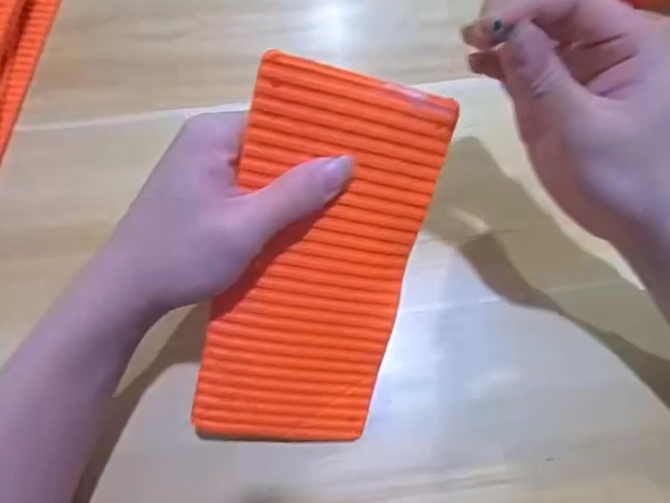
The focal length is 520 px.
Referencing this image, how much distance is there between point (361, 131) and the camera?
0.815 feet

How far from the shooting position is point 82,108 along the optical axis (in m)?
0.416

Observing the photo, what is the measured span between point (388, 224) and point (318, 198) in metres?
0.047

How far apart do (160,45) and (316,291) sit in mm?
304

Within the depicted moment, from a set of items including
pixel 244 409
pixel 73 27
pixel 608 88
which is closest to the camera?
pixel 608 88

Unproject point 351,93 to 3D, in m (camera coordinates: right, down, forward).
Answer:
(0.008, -0.074, 0.243)

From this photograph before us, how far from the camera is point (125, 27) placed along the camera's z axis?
0.428m

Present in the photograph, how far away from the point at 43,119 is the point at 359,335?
299mm

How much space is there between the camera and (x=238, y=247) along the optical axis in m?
0.229

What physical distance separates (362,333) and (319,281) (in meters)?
0.041

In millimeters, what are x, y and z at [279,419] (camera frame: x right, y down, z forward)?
(-31, 94, 287)

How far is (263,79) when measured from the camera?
0.754 ft

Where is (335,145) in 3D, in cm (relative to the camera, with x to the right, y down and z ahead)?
(0.0, -5.1, 24.8)

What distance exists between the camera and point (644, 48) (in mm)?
220

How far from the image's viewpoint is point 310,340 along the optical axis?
28.0 cm

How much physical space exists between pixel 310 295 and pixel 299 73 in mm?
111

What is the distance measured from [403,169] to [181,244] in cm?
11.4

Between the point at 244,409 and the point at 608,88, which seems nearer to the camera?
the point at 608,88

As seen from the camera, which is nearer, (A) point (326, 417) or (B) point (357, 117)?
(B) point (357, 117)

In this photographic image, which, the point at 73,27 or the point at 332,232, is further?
the point at 73,27

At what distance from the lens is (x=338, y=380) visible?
288 millimetres

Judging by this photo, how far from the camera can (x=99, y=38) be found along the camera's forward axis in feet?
1.365

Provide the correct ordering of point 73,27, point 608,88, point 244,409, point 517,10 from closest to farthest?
point 517,10, point 608,88, point 244,409, point 73,27
